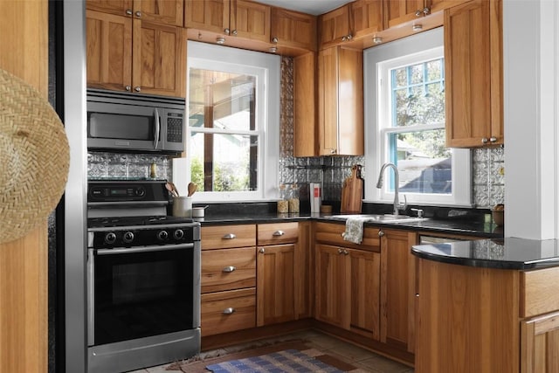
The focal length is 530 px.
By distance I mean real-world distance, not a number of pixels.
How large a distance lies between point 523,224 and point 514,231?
2.6 inches

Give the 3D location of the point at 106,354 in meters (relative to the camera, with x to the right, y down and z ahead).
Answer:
(-1.03, 1.00, 3.19)

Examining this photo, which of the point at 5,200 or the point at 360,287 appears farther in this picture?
the point at 360,287

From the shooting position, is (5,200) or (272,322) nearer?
(5,200)

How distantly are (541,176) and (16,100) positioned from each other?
229 cm

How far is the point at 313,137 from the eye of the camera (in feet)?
14.9

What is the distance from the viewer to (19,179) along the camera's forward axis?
141cm

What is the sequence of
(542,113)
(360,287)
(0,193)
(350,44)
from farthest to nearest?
(350,44)
(360,287)
(542,113)
(0,193)

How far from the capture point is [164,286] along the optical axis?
339 centimetres

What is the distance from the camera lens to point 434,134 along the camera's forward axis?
4000 millimetres

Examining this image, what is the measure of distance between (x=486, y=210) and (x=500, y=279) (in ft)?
5.46

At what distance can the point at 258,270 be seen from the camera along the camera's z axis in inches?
151

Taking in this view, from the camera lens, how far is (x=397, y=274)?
340 centimetres

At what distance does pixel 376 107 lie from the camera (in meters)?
4.43

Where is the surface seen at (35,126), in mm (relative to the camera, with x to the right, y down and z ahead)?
(-652, -161, 1427)

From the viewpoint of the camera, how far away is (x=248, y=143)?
459 centimetres

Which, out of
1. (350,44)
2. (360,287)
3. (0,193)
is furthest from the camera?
(350,44)

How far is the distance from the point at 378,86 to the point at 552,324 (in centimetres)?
271

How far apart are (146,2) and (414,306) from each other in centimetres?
269

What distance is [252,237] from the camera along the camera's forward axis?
3.82m

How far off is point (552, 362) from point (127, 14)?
3192 millimetres

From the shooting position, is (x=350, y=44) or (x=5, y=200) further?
(x=350, y=44)

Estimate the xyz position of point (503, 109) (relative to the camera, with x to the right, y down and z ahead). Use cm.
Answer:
(124, -43, 296)
